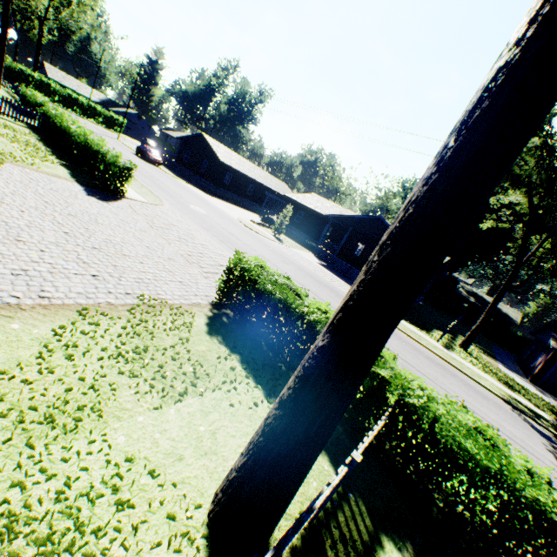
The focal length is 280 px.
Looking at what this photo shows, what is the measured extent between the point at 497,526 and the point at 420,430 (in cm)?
160

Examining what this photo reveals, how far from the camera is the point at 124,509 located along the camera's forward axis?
3.08 m

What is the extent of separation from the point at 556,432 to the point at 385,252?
61.2 feet

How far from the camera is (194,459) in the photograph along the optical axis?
13.1 feet

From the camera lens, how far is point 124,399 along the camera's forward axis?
432 centimetres

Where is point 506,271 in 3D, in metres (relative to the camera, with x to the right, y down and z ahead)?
(61.52, -1.99, 75.00)

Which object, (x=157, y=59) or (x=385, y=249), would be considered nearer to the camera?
(x=385, y=249)

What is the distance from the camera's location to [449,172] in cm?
216

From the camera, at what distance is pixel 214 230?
59.6 ft

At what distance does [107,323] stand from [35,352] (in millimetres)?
1395

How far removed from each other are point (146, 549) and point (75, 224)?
364 inches

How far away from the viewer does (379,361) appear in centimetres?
586

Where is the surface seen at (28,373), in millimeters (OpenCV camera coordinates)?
(-3550, 1352, 3951)

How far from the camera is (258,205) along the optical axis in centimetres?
4797

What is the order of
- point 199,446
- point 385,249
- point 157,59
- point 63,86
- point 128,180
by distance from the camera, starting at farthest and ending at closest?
point 157,59, point 63,86, point 128,180, point 199,446, point 385,249

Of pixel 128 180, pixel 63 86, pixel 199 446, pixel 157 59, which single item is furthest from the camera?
pixel 157 59

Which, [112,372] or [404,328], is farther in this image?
[404,328]

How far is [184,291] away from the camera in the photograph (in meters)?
8.47

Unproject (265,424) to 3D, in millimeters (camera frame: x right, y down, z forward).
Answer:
(-141, 1628, 3109)

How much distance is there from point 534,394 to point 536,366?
6534mm

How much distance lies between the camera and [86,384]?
423 centimetres

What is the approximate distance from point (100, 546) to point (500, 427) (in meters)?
13.6

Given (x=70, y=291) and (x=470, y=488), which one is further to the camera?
(x=70, y=291)
